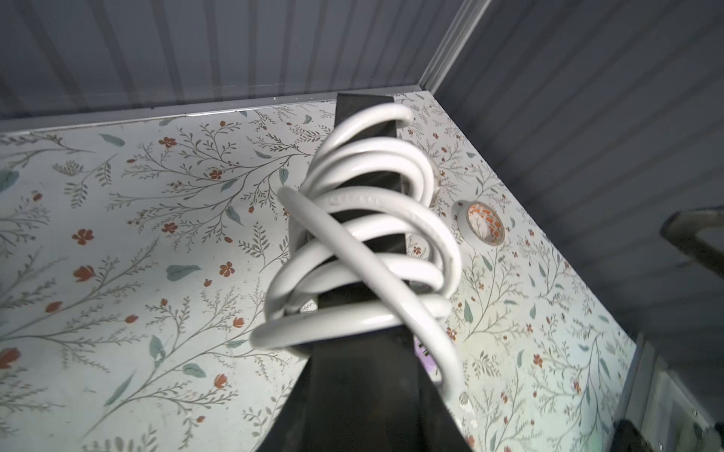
Input: Give me the depth of the surface at (463, 86). In inches, please. Use a full sentence.
Output: Along the camera's viewing axis, the surface at (463, 86) is 25.7 inches out.
Input: The surface at (511, 182) vs the surface at (541, 346): is the first one farther from the camera? (yes/no)
Output: Yes.
Input: What is the distance between the camera and the surface at (561, 259)? In inches, please. Use a full sentence.
Output: The surface at (561, 259) lies at roughly 21.6 inches from the camera.
Input: From the viewpoint of this shot, is the surface at (647, 417) under 6.9 inches away? (yes/no)
Output: No.
Input: The surface at (317, 26) — depth? In inches, please. Use a full sentence.
Output: The estimated depth of the surface at (317, 26) from the camera is 16.8 inches.
Input: the depth at the surface at (233, 391)? In inches, please. Use a full sentence.
Output: The range from the camera to the surface at (233, 391) is 9.9 inches.
